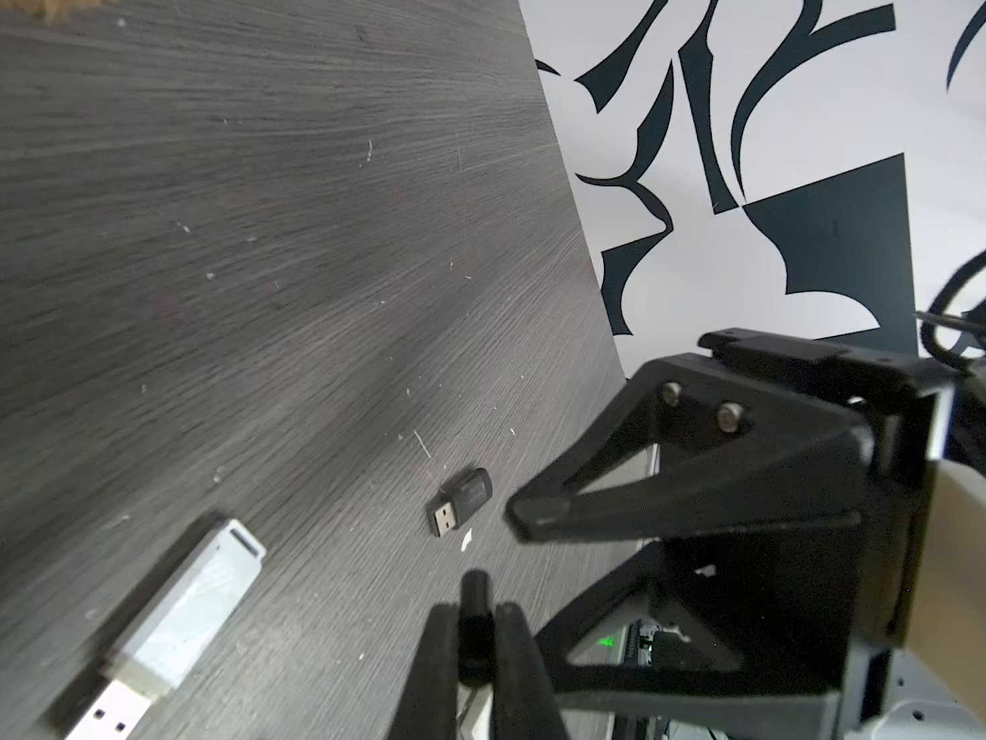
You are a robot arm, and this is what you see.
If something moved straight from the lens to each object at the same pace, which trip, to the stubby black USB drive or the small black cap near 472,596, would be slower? the stubby black USB drive
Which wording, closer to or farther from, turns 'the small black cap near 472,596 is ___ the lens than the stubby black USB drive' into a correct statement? closer to
